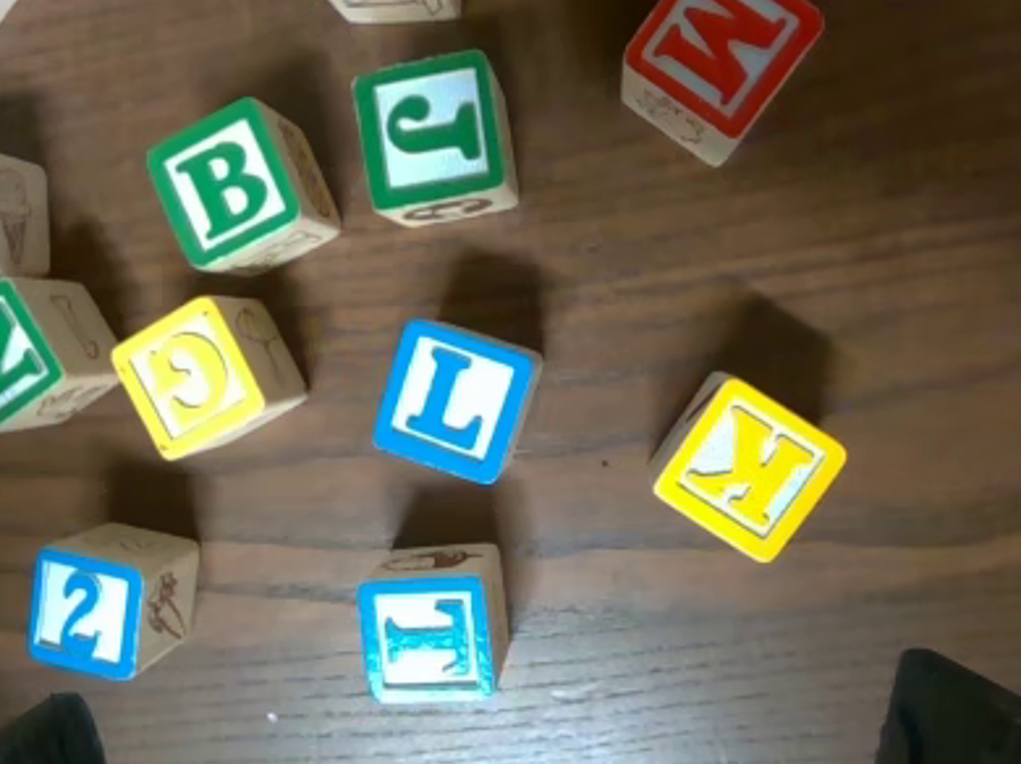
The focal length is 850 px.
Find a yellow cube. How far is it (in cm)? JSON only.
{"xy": [210, 378], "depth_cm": 19.8}
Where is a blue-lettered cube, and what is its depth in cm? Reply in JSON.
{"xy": [462, 375], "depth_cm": 18.8}
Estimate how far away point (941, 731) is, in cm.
8.6
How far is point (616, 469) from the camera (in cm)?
21.5
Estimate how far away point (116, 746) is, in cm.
24.9
